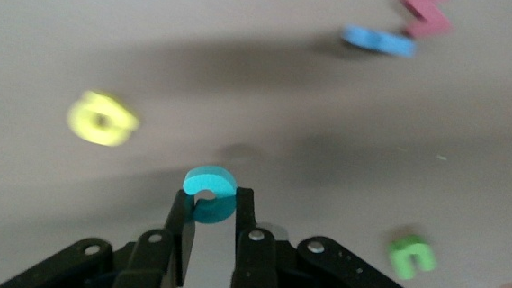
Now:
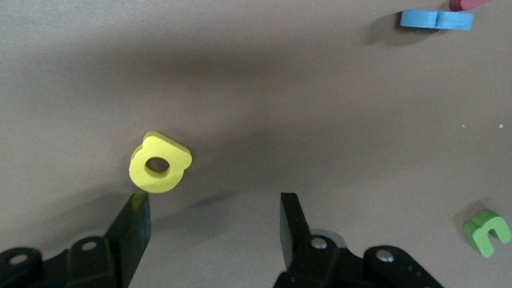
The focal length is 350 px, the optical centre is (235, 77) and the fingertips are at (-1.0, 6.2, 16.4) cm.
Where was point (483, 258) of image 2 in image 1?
[402, 279]
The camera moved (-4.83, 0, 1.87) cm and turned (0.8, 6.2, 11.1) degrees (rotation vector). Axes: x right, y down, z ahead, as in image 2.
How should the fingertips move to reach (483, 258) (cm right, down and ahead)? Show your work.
Same point in image 1: (402, 279)
Lens distortion: small
Without the rotation = (402, 279) rotated by (-0.8, -6.2, -11.1) degrees = (393, 244)
Shift in x = 393 - 483 = -90 px
Pixels from centre = 393 - 235 = 158 px
Depth = (focal length * move right - pixels from centre * move ahead) / shift = (350 * (-4.83) - 158 * 1.87) / (-90) = (-1690.5 - 295.46) / (-90) = -1985.96 / (-90) = 22.1 cm
Right of the camera: about 15.8 cm
Down from the camera: about 11.6 cm
Offset = (right, down, depth) - fingertips = (15.8, 11.6, 22.1) - (-1.0, 6.2, 16.4) = (16.8, 5.4, 5.7) cm
Between the fingers? no
